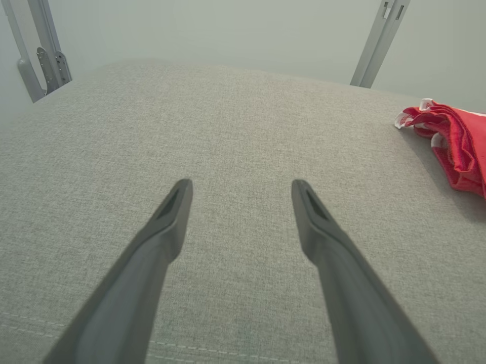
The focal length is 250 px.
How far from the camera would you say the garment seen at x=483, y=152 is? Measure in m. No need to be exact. 0.22 metres.
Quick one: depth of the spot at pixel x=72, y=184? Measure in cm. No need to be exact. 20 centimetres.
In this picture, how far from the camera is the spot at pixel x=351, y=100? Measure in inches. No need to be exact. 15 inches.
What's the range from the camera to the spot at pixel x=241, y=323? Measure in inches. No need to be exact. 6 inches.
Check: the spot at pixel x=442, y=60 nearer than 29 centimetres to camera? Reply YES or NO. NO.
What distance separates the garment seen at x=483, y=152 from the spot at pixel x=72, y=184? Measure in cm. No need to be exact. 36 centimetres.
